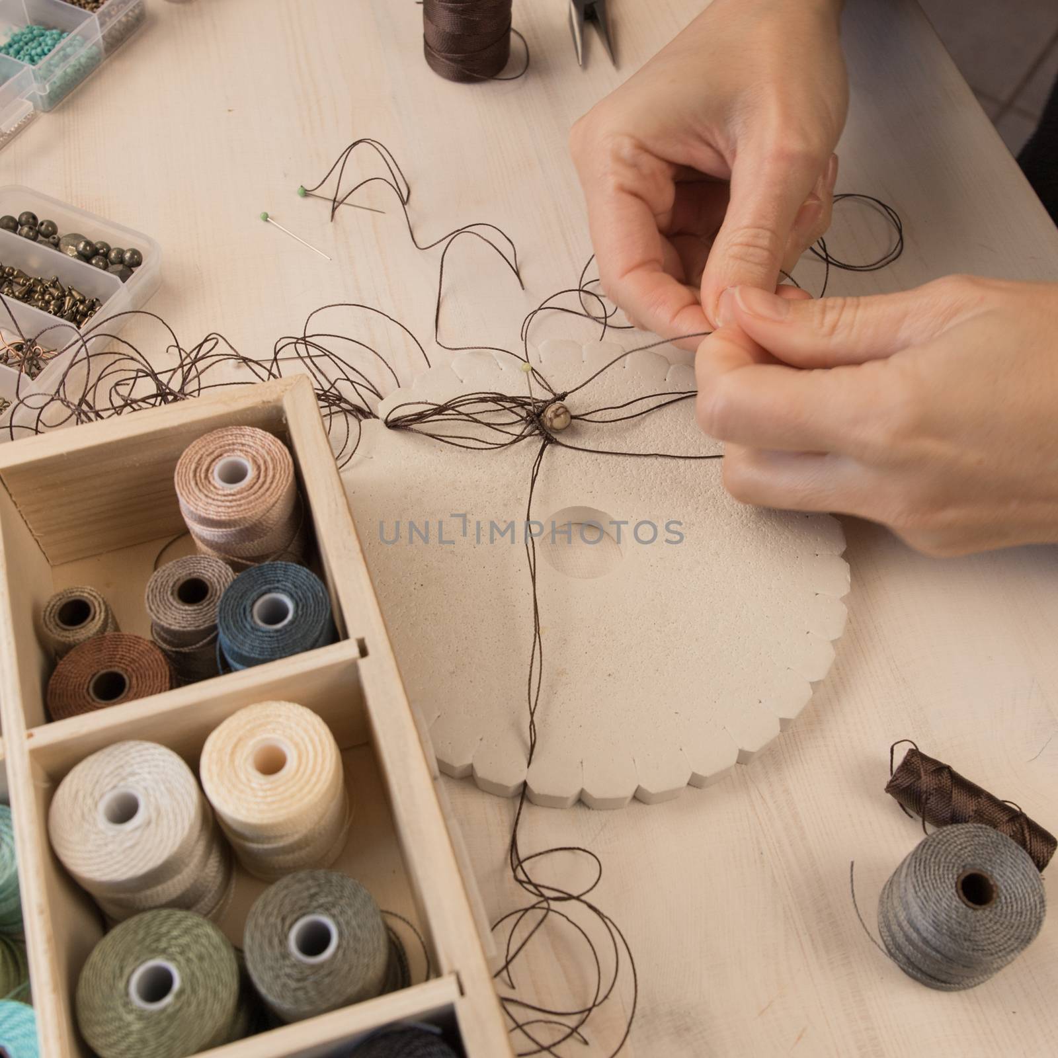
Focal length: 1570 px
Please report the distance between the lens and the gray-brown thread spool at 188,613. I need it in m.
That's 0.440 meters.
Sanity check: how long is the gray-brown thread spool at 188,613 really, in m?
close to 0.036 meters
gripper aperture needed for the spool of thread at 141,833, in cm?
3.9 centimeters wide.
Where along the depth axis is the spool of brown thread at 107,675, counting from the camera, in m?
0.433 meters or so.
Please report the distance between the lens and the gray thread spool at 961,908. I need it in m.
It's roughly 0.424 meters from the lens.
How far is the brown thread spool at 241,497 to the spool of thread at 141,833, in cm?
Best guess: 9.4 centimeters.
